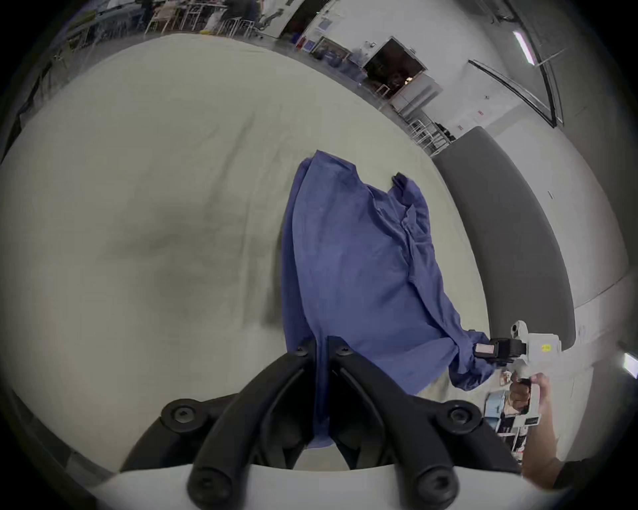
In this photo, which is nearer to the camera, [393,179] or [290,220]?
[290,220]

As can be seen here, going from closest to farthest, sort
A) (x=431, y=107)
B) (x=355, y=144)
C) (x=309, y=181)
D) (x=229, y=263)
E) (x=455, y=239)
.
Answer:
(x=229, y=263) → (x=309, y=181) → (x=355, y=144) → (x=455, y=239) → (x=431, y=107)

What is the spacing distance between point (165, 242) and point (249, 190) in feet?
0.425

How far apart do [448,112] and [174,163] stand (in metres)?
8.521

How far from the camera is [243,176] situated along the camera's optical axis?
24.0cm

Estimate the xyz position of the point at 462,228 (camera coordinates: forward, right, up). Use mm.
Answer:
(860, 801, 154)

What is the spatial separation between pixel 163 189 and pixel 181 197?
2.9 cm

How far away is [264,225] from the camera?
232mm

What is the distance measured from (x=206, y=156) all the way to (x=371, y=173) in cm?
37.8

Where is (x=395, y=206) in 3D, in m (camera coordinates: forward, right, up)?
(0.428, 0.185, 0.122)

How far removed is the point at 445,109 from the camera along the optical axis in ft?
14.967

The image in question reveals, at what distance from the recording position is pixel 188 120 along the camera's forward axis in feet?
0.704

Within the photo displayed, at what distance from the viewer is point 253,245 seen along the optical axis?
216mm

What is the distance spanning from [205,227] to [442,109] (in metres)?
8.380

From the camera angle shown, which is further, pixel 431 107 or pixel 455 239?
pixel 431 107

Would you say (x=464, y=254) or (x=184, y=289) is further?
(x=464, y=254)

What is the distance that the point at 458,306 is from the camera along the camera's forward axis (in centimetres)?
48.9

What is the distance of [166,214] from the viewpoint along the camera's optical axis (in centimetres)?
16.7

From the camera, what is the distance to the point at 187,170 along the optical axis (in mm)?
195

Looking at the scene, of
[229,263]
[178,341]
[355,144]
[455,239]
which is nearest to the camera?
[178,341]

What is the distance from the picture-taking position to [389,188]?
467 mm

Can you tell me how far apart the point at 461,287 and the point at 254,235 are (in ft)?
2.273

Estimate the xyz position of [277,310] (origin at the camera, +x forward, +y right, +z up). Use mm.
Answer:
(207, -47, -63)
